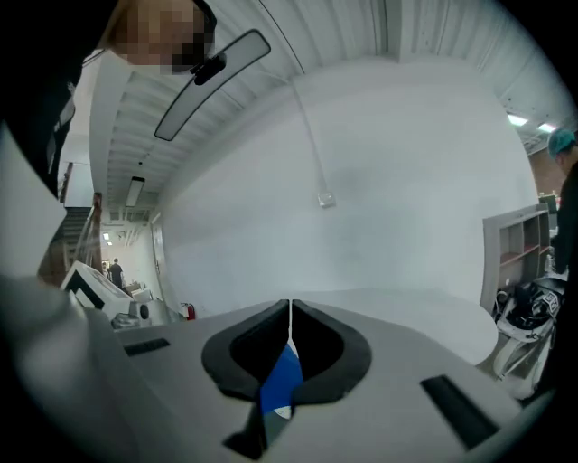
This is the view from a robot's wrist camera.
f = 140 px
What distance separates the surface at [262, 283] from the surface at [345, 134], in inches? No need to be exact. 48
For this image, is the surface at [285, 164] less than 30 inches away from the camera? Reply YES or NO. NO
What is the depth separation between the surface at [345, 134] and the surface at [262, 283], the farther of the two, in inches? No need to be exact. 12
What is the depth value of the surface at [227, 242], in inches? No need to be exact. 47
Roughly how much farther back than the surface at [281, 118] is the surface at [201, 293], in inches? No need to be exact. 22
Estimate how far from the lens the surface at [267, 310] is. (in inches) No need to be exact. 4
